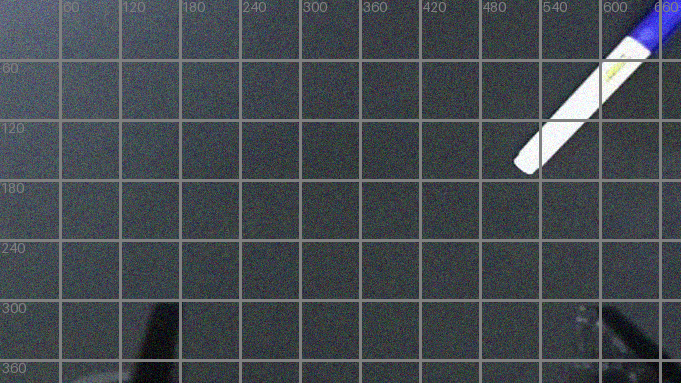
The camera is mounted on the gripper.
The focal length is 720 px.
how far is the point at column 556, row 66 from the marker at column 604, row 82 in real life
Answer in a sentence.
The vector from the marker at column 604, row 82 to the point at column 556, row 66 has a length of 1.2 inches.

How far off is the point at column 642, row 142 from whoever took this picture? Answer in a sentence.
From the viewpoint of this photo, the point at column 642, row 142 is 19.2 inches away.

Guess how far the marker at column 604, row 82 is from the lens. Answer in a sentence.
The depth of the marker at column 604, row 82 is 17.8 inches.

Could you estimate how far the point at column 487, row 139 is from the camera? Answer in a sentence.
The picture puts the point at column 487, row 139 at a depth of 19.1 inches.

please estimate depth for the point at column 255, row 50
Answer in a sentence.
The camera is separated from the point at column 255, row 50 by 18.1 inches.

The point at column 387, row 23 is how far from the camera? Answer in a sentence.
The depth of the point at column 387, row 23 is 17.8 inches.

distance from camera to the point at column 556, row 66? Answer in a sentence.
The depth at the point at column 556, row 66 is 18.3 inches.

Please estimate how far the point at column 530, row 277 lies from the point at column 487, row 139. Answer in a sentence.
distance from the point at column 530, row 277 to the point at column 487, row 139 is roughly 4.5 inches

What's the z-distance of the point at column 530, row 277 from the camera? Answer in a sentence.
Measured from the camera, the point at column 530, row 277 is 21.0 inches away.

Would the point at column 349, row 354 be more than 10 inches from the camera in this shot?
yes

